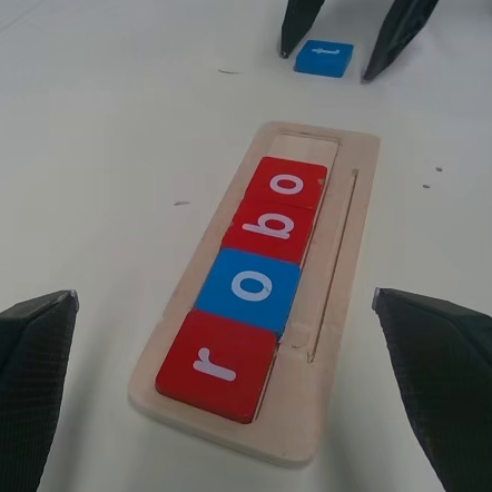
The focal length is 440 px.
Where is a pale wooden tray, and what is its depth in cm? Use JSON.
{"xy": [284, 434], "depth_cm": 11.6}
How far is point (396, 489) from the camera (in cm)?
11.1
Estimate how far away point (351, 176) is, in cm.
19.0
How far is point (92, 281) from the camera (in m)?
0.165
